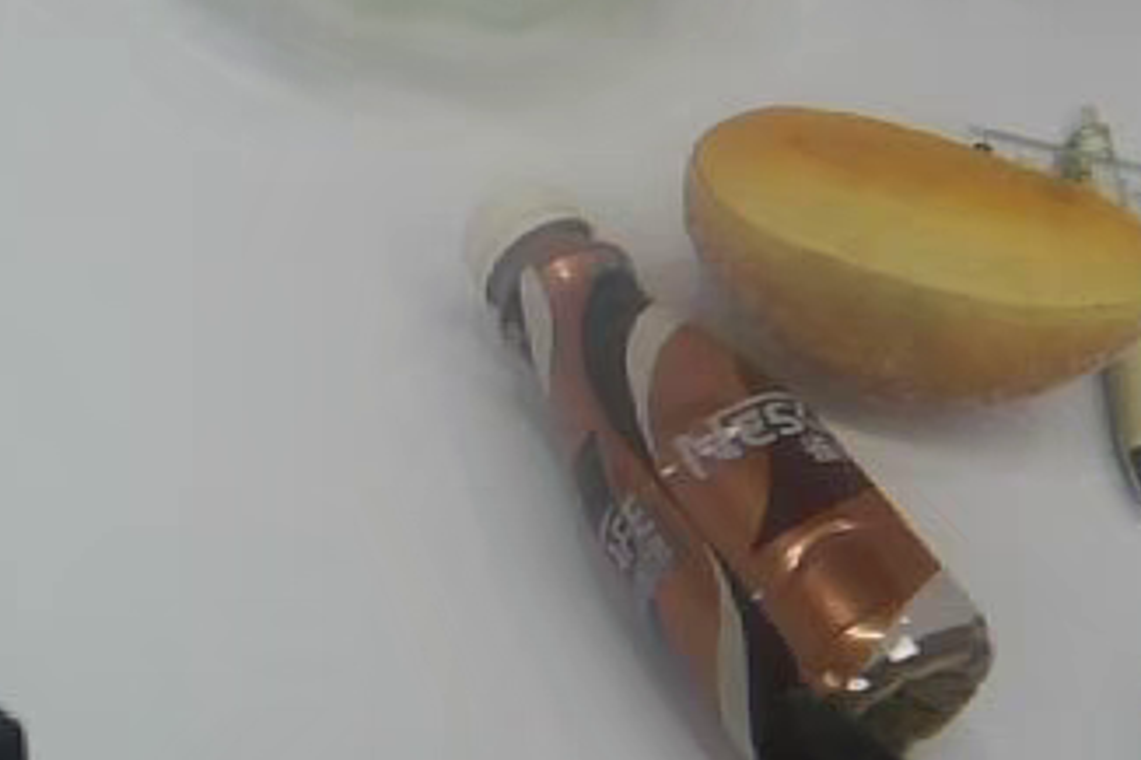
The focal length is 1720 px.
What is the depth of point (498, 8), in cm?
54.7
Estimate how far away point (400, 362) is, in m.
0.455
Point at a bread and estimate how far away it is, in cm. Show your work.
Location: (908, 264)
Edges: (688, 192), (1133, 340)
Apparent span = sqrt((1133 - 688)^2 + (340 - 192)^2) = 469 px
Physical span ≈ 11.1 cm
Distance from the camera = focal length * physical span / apparent span = 1720 * 11.1 / 469 = 40.7 cm
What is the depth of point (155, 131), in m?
0.508
